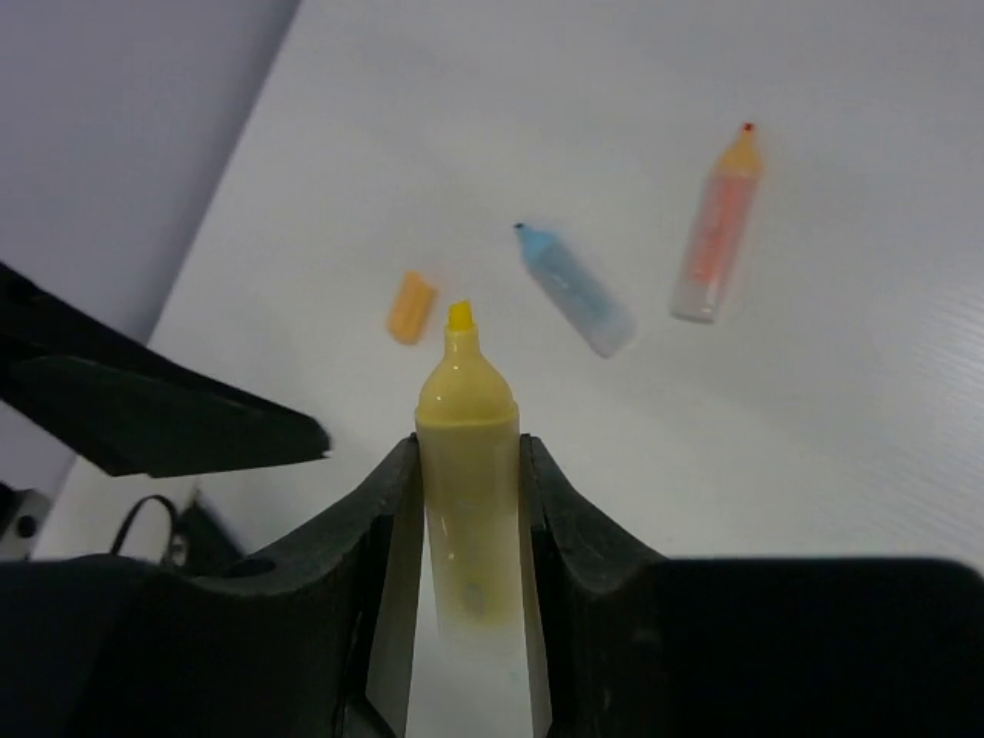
### Taking x as the pixel column, increasing rightward, which object would argmax over x return: the orange marker at (729, 192) or the small yellow cap at (466, 323)?
the orange marker

### If the yellow marker at (466, 408) were spun around to face directly away from the orange marker at (729, 192), which side of the picture would it be facing, left or right?
left

### If this were one lens of a stereo pair, which would show the larger disparity between left and right images: the pale blue marker at (589, 306) or the small yellow cap at (466, 323)?
the small yellow cap

